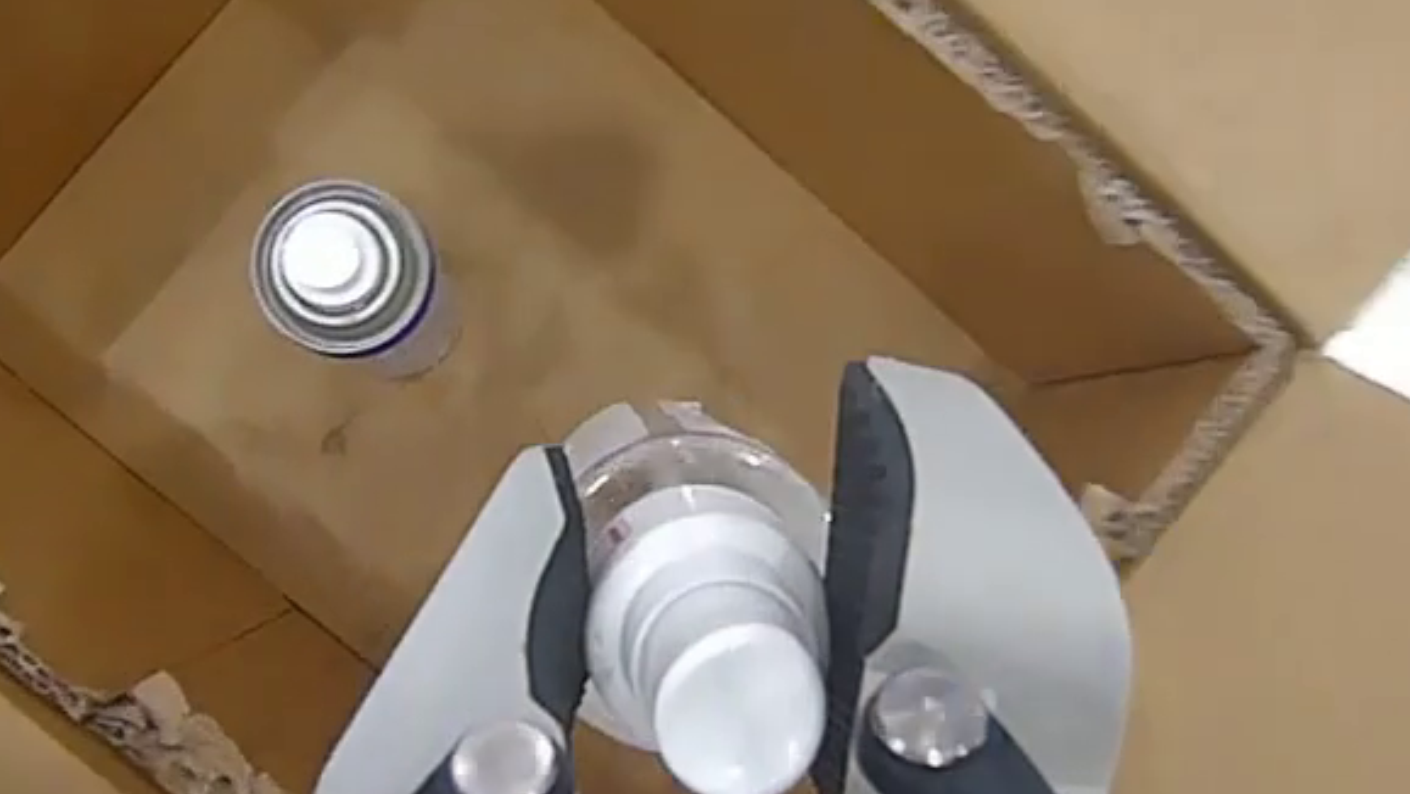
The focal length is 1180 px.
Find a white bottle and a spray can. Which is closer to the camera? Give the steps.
White bottle: pixel (675, 641), depth ≈ 9.3 cm
Spray can: pixel (339, 266), depth ≈ 28.1 cm
Compare the depths: 9.3 < 28.1
Closer to the camera: white bottle
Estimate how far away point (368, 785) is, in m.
0.089
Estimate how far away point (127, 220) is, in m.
0.380
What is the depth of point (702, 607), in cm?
9.5
